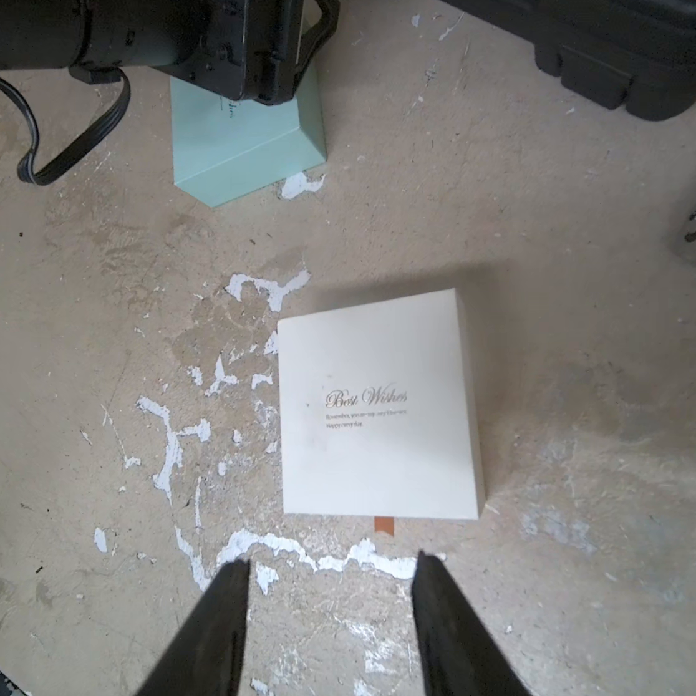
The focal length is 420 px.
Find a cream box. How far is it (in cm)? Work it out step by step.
Location: (377, 397)
Opposite edges: (280, 410), (473, 403)
Span in the image = sqrt((473 - 280)**2 + (410 - 403)**2) = 193 px
True span ~ 9.2 cm
Depth = focal length * true span / span in the image = 420 * 9.2 / 193 = 20.0 cm
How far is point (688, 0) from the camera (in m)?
0.138
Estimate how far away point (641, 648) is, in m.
0.172
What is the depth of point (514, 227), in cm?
21.2
